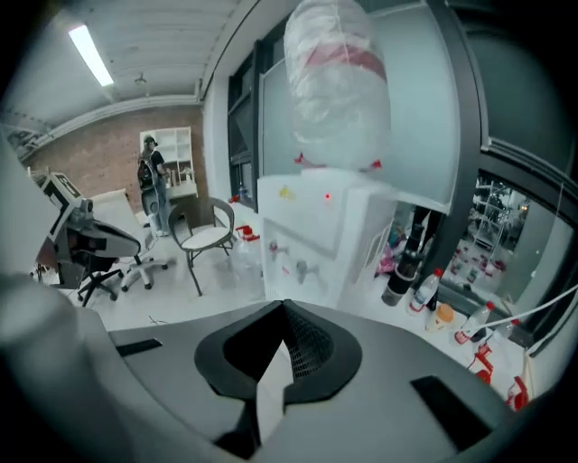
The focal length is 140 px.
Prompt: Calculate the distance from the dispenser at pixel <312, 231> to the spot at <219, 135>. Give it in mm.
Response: approximately 2355 mm

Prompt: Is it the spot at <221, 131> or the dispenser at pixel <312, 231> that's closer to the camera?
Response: the dispenser at pixel <312, 231>

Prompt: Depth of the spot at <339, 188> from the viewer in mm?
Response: approximately 182 mm

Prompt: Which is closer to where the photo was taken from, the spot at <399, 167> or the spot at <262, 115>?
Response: the spot at <399, 167>

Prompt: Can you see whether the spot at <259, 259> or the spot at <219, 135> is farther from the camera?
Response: the spot at <219, 135>

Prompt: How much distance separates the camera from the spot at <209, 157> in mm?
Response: approximately 2027 mm

